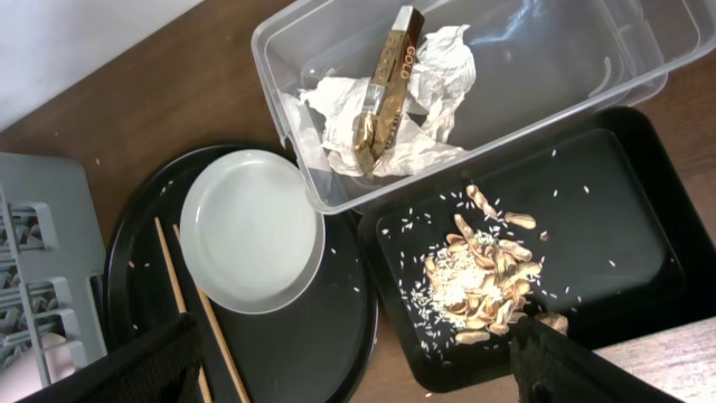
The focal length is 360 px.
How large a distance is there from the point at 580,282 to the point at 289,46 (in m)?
0.360

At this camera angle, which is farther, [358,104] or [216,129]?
[216,129]

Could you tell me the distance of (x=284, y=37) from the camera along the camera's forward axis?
13.32 inches

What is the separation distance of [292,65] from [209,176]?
16.6 centimetres

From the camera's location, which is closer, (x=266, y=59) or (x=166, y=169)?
(x=266, y=59)

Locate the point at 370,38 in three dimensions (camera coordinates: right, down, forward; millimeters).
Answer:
(18, -178, 398)

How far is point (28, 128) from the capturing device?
546 millimetres

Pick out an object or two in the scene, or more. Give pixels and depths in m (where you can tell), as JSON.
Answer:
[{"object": "brown-gold wrapper", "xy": [385, 67], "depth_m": 0.364}, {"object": "clear rectangular plastic tub", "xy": [537, 67]}, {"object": "crumpled white paper napkins", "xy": [330, 112], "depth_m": 0.386}]

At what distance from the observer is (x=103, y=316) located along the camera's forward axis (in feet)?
1.502

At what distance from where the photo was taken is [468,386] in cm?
33.4

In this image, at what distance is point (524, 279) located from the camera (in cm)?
34.9

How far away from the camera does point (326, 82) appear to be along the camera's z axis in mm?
392

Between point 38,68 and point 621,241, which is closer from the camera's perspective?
point 621,241

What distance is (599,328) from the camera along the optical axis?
33.1 cm

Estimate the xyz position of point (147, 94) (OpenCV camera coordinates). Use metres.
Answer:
(-0.282, -0.144, 0.489)

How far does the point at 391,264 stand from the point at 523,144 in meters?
0.181

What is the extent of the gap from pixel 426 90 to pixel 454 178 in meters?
0.093

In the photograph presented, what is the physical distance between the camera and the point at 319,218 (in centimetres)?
40.4
